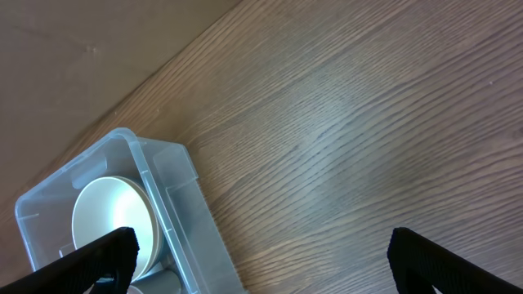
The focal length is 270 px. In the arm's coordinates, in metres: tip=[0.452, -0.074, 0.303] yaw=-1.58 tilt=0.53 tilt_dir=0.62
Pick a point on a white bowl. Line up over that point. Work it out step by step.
White bowl: at (113, 207)
Going straight down, the gripper lands at: (329, 169)
Offset right in the image ~ -0.344 m
Offset up in the image ~ -0.073 m
Image right, in the arm's axes = (cos(yaw), sin(yaw)) = (cos(-1.58), sin(-1.58)) = (-0.009, -1.000)
Image up, in the arm's axes = (-sin(yaw), cos(yaw)) = (1.000, -0.009)
Move = offset right * image right + offset up * image up = -0.344 * (-0.009, -1.000) + (-0.073) * (1.000, -0.009) = (-0.070, 0.345) m
Goal = tip + move = (0.452, -0.074) + (-0.070, 0.345) = (0.382, 0.271) m
Distance to move = sqrt((-0.070)**2 + 0.345**2) = 0.352 m
Lined up before the move (within 0.02 m)? 0.352 >= 0.02, so no
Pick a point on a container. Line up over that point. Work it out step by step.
Container: at (202, 247)
Going straight down, the gripper lands at: (329, 169)
Offset right in the image ~ -0.183 m
Offset up in the image ~ -0.125 m
Image right, in the arm's axes = (cos(yaw), sin(yaw)) = (cos(-1.58), sin(-1.58)) = (-0.009, -1.000)
Image up, in the arm's axes = (-sin(yaw), cos(yaw)) = (1.000, -0.009)
Move = offset right * image right + offset up * image up = -0.183 * (-0.009, -1.000) + (-0.125) * (1.000, -0.009) = (-0.123, 0.184) m
Goal = tip + move = (0.452, -0.074) + (-0.123, 0.184) = (0.329, 0.110) m
Distance to move = sqrt((-0.123)**2 + 0.184**2) = 0.221 m
Lined up before the move (within 0.02 m)? 0.221 >= 0.02, so no
